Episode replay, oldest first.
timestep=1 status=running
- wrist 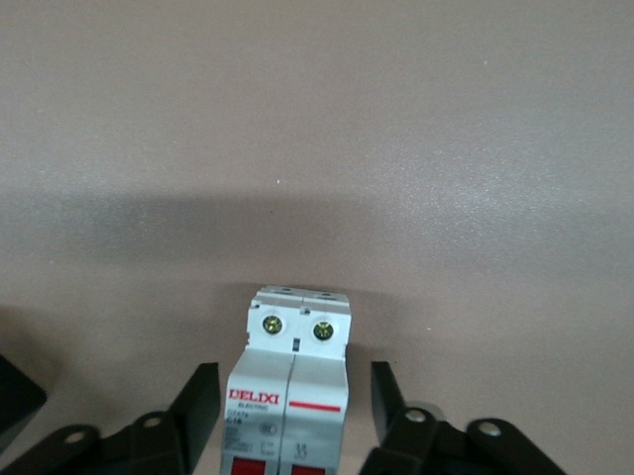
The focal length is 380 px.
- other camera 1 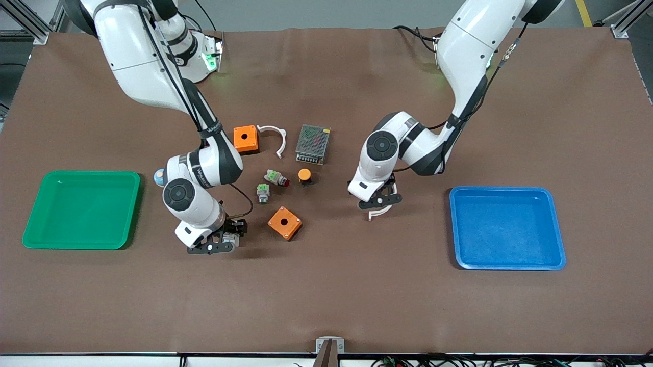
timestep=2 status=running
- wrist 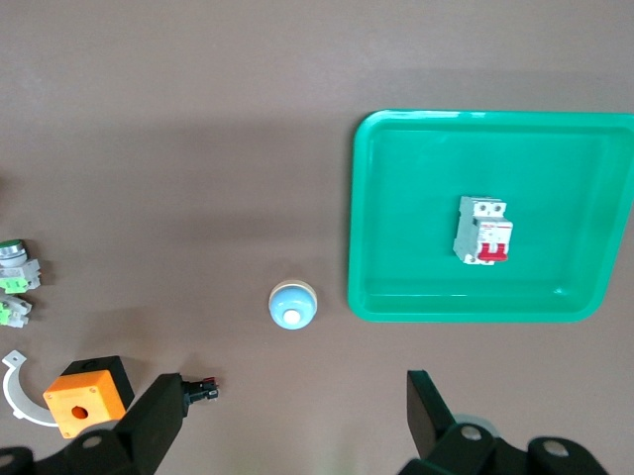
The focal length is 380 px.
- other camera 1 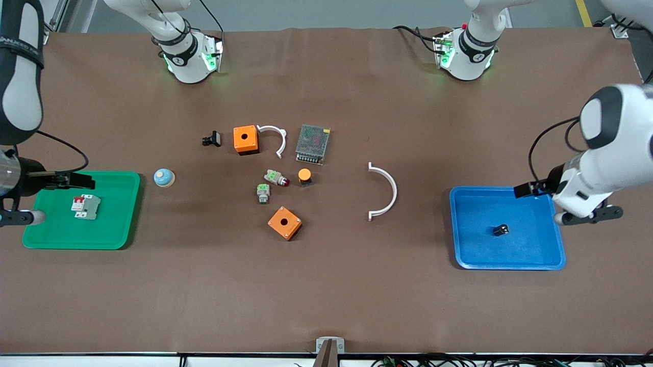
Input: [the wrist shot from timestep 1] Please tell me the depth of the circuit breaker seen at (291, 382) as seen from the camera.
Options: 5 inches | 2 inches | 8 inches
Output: 5 inches
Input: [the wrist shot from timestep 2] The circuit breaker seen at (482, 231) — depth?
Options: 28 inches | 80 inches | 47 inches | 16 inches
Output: 16 inches
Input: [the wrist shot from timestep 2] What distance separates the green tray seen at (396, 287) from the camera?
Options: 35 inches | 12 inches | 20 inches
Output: 20 inches
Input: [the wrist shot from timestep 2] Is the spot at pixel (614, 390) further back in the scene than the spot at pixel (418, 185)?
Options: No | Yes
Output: Yes
